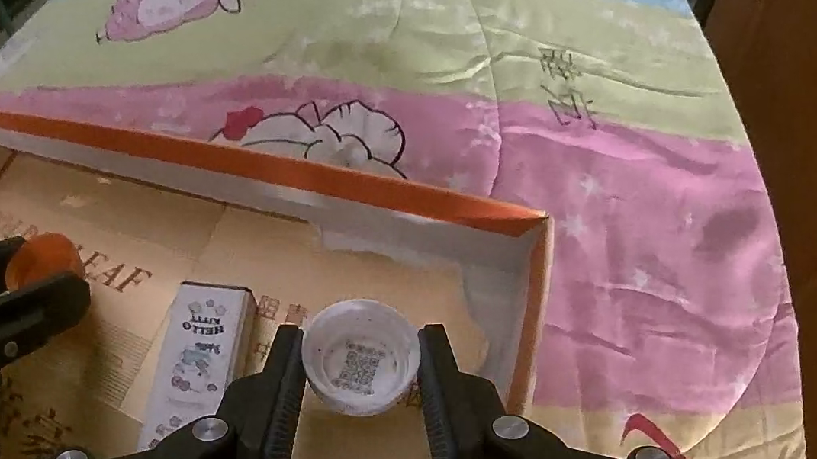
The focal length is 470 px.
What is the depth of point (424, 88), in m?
0.206
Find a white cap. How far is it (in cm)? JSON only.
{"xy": [358, 347], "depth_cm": 12.3}
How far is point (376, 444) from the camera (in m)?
0.121
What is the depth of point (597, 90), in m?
0.203
